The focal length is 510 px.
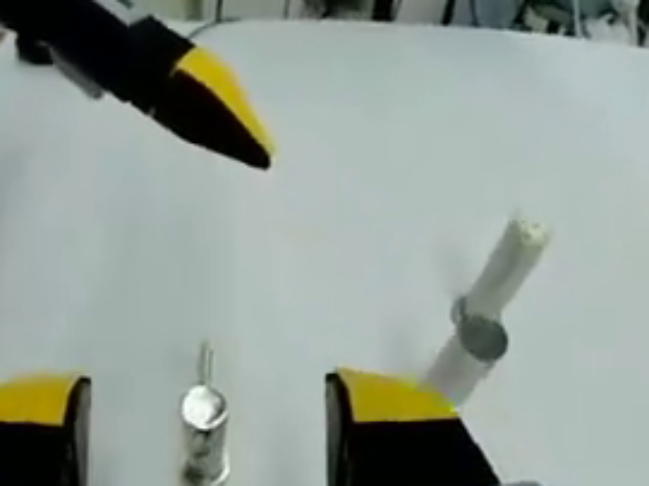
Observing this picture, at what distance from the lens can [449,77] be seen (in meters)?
0.43

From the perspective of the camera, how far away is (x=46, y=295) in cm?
21.7

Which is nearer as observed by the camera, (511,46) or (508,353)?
(508,353)

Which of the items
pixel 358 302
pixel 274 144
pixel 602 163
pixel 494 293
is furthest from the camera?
pixel 602 163

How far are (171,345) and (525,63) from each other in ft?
1.45

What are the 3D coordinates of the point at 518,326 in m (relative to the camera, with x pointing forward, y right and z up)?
(0.251, 0.103, -0.046)

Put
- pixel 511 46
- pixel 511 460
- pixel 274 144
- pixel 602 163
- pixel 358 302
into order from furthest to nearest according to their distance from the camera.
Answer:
1. pixel 511 46
2. pixel 602 163
3. pixel 274 144
4. pixel 358 302
5. pixel 511 460

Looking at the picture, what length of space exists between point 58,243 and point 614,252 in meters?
0.34

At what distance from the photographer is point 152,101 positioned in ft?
0.54

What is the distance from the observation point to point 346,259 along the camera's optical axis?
0.875ft

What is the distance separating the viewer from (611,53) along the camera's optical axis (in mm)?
555

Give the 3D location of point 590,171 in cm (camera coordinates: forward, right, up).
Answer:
(36.0, 21.3, 4.5)

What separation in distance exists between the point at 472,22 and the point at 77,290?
6.670 feet

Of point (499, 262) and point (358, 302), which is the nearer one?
point (499, 262)

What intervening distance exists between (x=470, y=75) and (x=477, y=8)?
1736mm

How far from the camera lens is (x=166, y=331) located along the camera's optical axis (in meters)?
0.22

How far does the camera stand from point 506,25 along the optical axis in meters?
1.80

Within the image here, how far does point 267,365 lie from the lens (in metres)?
0.22

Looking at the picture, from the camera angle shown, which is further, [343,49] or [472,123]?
[343,49]

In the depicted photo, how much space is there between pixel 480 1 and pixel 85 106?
196.4 cm

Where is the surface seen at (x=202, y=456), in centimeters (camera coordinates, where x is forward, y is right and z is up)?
(15.1, -3.5, -7.0)

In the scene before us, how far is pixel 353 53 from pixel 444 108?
103mm

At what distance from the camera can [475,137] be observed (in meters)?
0.36
